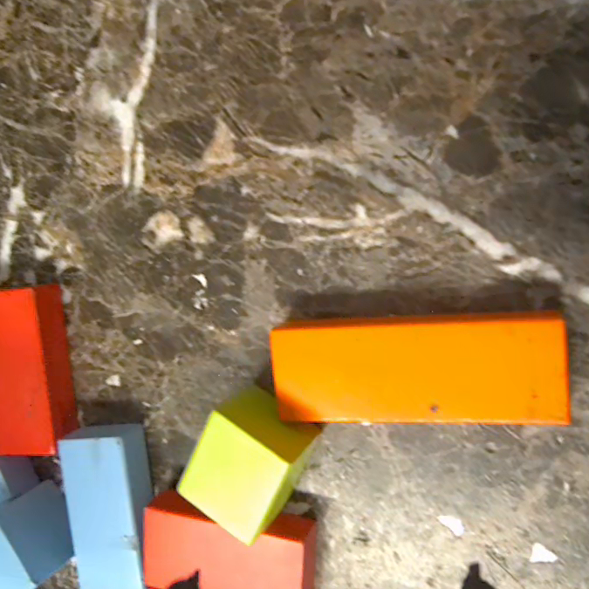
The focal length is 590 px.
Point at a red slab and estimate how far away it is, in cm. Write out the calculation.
Pixel: (20, 317)
Edges: (15, 289), (38, 455)
Size in the image = √((38 - 15)² + (455 - 289)²) = 168 px
Real size ≈ 5.9 cm
Distance = focal length · real size / size in the image = 590 · 5.9 / 168 = 20.7 cm
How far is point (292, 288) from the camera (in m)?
0.20
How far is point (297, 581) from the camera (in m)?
0.19
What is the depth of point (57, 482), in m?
0.24
